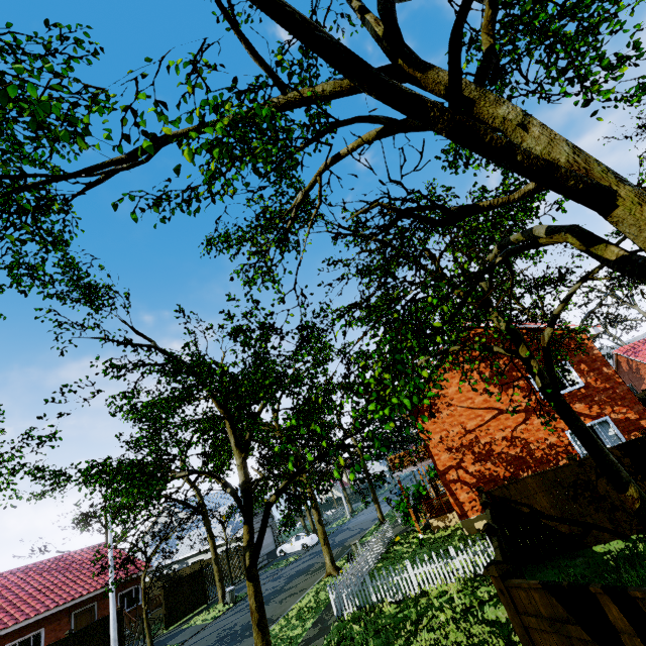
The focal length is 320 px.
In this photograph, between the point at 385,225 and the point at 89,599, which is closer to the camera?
the point at 385,225

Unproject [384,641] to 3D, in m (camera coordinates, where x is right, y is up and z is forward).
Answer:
(1.83, -9.54, 9.68)

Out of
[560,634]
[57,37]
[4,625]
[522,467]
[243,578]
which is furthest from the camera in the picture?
[243,578]

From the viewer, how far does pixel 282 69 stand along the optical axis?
504cm

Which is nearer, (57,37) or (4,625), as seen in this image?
(57,37)

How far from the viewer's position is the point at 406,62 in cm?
509

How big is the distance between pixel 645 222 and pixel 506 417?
15856 mm

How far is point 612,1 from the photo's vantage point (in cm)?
686

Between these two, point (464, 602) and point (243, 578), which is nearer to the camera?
point (464, 602)

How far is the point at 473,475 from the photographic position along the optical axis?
1675 cm

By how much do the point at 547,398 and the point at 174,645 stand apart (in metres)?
23.3

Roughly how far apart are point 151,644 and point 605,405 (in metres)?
26.9

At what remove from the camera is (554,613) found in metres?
4.23

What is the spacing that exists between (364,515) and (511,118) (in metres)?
47.5

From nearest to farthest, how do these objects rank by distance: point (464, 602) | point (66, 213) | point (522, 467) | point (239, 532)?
point (66, 213) → point (464, 602) → point (522, 467) → point (239, 532)

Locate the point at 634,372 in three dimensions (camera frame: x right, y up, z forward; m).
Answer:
(37.27, -5.98, 38.66)

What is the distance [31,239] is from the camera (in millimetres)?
8391

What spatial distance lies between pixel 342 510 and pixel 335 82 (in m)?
59.8

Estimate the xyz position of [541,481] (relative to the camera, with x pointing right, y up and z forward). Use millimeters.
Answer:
(7722, -5618, 11414)

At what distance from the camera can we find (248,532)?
11.4 m

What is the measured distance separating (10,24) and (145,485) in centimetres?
1175

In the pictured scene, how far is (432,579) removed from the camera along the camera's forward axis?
41.1 ft

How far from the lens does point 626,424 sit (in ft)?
49.6
